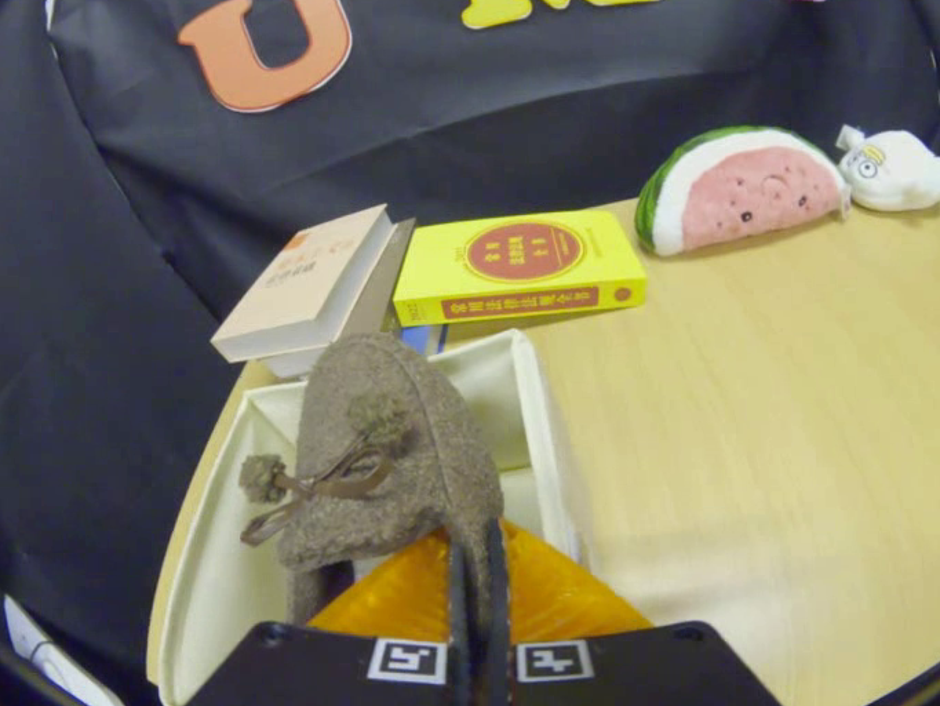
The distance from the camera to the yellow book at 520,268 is 46.6 centimeters.
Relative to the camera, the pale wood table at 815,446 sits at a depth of 25.3 centimeters.
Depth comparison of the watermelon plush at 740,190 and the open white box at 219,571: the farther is the watermelon plush.
